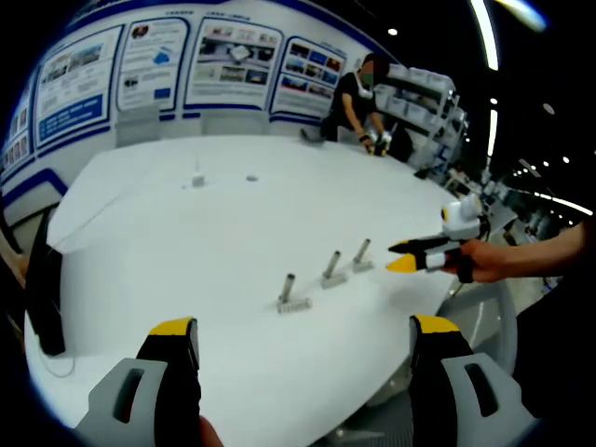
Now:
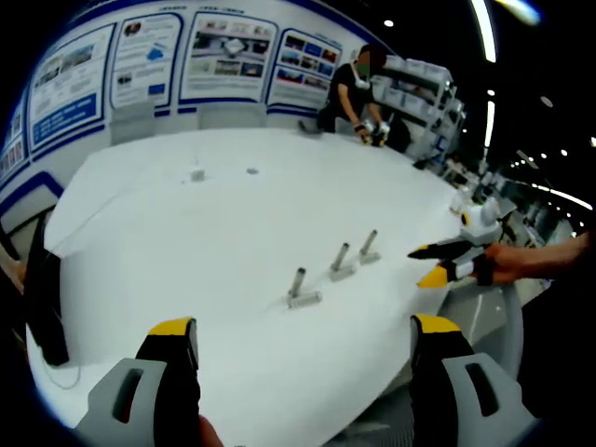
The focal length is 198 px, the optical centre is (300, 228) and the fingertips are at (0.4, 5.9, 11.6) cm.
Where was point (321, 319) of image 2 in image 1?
[314, 324]
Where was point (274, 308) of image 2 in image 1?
[267, 312]
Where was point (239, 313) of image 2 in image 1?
[232, 315]
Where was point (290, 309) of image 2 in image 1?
[281, 314]
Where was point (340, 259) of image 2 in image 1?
[332, 267]
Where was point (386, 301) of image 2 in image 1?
[379, 308]
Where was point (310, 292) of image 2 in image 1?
[300, 299]
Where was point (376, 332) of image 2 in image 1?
[367, 339]
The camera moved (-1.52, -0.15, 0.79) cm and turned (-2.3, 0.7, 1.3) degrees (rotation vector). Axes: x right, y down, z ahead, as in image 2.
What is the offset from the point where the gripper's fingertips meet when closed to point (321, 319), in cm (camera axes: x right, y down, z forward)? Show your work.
Match in image 1: (314, 324)
Lens distortion: small
Corrected for the turn = (314, 324) rotated by (2.3, -0.7, -1.3) degrees = (313, 314)
Shift in x = 313 - 321 = -8 px, too small to triangulate
Depth ≈ 26.4 cm
Right of the camera ≈ 3.0 cm
Down from the camera ≈ 13.3 cm
From the fingertips = (right, down, depth) - fingertips = (3.0, 13.3, 26.4) - (0.4, 5.9, 11.6) = (2.6, 7.4, 14.8) cm
Would the fingertips close on that exact spot? no
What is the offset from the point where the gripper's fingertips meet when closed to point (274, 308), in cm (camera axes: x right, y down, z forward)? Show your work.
Match in image 1: (267, 312)
Lens distortion: small
Corrected for the turn = (267, 312) rotated by (2.3, -0.7, -1.3) degrees = (267, 304)
Shift in x = 267 - 274 = -7 px, too small to triangulate
Depth ≈ 26.2 cm
Right of the camera ≈ -3.8 cm
Down from the camera ≈ 11.4 cm
From the fingertips = (right, down, depth) - fingertips = (-3.8, 11.4, 26.2) - (0.4, 5.9, 11.6) = (-4.2, 5.5, 14.6) cm
Would the fingertips close on that exact spot? no
